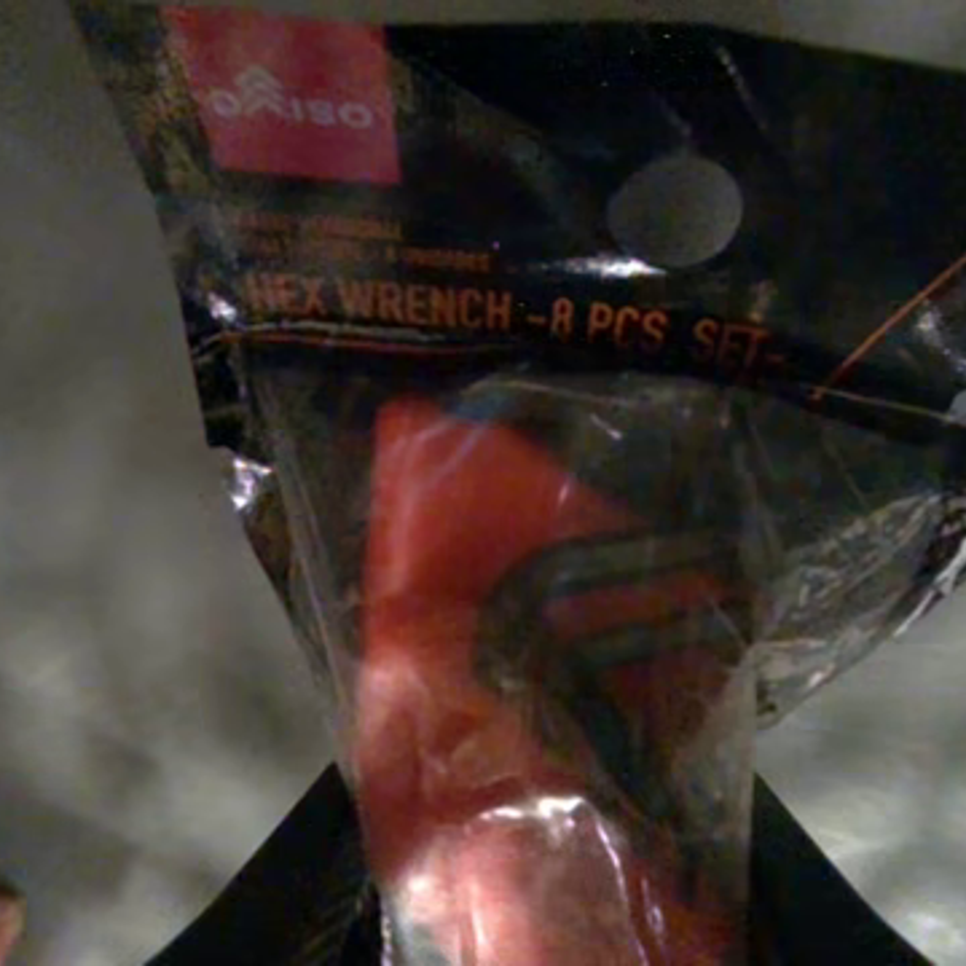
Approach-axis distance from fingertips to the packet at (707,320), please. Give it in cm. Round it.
2 cm.

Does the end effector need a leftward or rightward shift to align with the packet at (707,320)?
Right.

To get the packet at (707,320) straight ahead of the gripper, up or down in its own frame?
Up.

